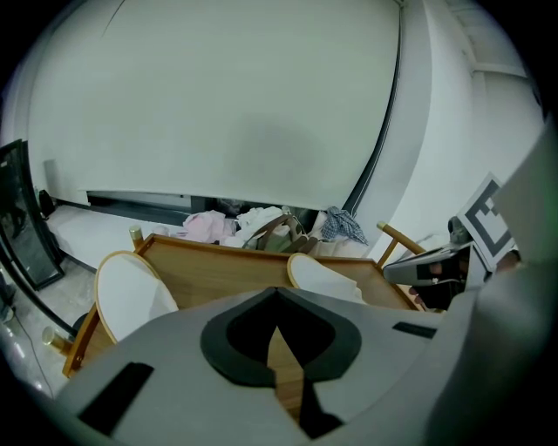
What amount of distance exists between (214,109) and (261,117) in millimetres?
188

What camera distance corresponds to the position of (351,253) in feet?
1.92

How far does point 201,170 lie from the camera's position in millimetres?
510

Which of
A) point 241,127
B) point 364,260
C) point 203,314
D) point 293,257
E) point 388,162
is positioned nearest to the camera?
point 203,314

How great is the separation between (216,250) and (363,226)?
0.78 metres

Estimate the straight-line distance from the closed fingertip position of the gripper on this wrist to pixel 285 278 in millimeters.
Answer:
158

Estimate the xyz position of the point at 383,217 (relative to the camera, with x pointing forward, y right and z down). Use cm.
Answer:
(56.8, 56.0, -4.0)

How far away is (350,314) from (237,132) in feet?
2.03

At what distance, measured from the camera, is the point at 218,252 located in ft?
0.86

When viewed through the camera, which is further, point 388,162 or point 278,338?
point 388,162

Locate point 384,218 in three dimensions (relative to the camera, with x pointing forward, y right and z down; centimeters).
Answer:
(56.1, 56.0, -3.5)

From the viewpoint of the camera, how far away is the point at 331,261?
331 millimetres

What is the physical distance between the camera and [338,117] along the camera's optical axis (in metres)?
0.48

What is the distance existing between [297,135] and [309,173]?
197 mm

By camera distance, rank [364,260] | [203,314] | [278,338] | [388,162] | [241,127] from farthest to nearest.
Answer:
[388,162] > [241,127] > [364,260] > [278,338] > [203,314]

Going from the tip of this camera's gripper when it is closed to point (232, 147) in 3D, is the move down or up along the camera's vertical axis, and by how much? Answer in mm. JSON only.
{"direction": "up", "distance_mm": 380}

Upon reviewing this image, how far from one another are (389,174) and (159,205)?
142.6 centimetres

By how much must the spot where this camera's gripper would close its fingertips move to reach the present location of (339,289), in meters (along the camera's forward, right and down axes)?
(0.085, 0.100, 0.056)

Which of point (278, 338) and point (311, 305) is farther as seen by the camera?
point (278, 338)

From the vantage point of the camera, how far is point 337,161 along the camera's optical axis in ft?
2.04

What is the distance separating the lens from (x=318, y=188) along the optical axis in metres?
0.70

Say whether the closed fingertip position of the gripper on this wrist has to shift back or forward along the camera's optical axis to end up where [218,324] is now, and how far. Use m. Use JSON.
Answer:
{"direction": "back", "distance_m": 0.056}

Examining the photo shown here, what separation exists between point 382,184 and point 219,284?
0.84m

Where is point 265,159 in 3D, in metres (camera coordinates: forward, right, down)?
(0.553, -0.043, -0.294)

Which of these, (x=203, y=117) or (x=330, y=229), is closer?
(x=203, y=117)

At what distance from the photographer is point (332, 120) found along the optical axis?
0.49m

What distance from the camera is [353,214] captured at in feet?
2.50
